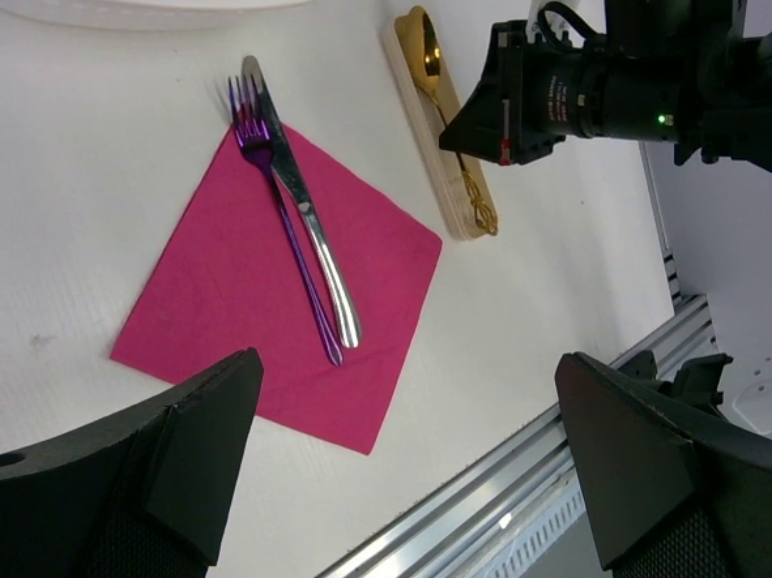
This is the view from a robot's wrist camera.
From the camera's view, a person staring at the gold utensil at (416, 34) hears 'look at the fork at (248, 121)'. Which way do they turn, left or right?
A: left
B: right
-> A
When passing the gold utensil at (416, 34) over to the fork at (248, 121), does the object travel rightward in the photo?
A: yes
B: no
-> B
